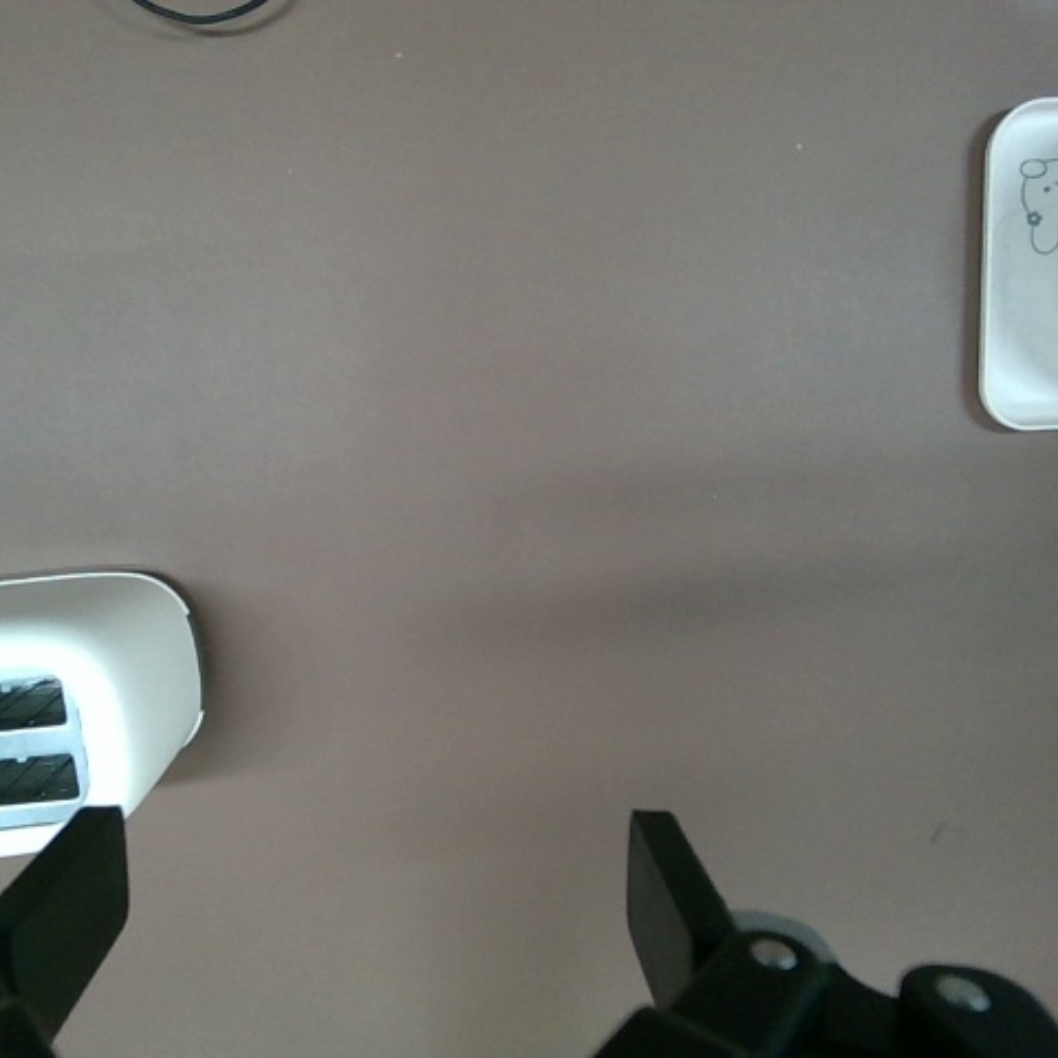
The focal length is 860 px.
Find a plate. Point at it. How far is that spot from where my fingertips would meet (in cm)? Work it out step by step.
Where the fingertips would meet: at (376, 861), depth ~ 16.4 cm
Plate: at (1056, 153), depth ~ 57.9 cm
Ahead = object depth - fingertip depth = 57.9 - 16.4 = 41.5 cm
Right of the fingertips ~ 43.8 cm
Down from the fingertips ~ -32.5 cm
Total distance = sqrt(ahead**2 + right**2 + down**2) = sqrt(41.5**2 + 43.8**2 + (-32.5)**2) = 68.5 cm
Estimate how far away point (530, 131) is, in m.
0.57
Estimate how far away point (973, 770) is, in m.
0.64
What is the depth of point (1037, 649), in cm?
63.0
